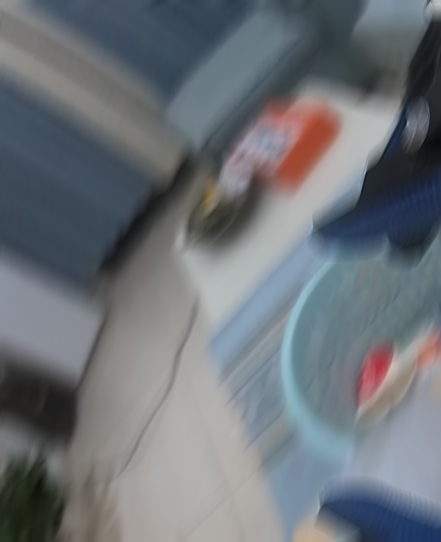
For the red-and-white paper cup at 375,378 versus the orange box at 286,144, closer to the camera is the red-and-white paper cup.
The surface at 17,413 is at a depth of 7.3 ft.
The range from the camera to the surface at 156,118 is 8.8 ft.
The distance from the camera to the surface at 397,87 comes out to 5.7 ft.
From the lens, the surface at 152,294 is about 8.2 ft away.
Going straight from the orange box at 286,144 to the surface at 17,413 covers 6.3 ft.
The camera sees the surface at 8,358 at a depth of 8.3 ft.
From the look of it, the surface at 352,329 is 1.8 ft from the camera.
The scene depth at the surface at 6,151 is 8.0 ft.
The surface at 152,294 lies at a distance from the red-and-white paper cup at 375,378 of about 6.7 ft.
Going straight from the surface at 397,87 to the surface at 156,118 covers 4.7 ft.
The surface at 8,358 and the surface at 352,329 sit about 8.1 ft from each other.
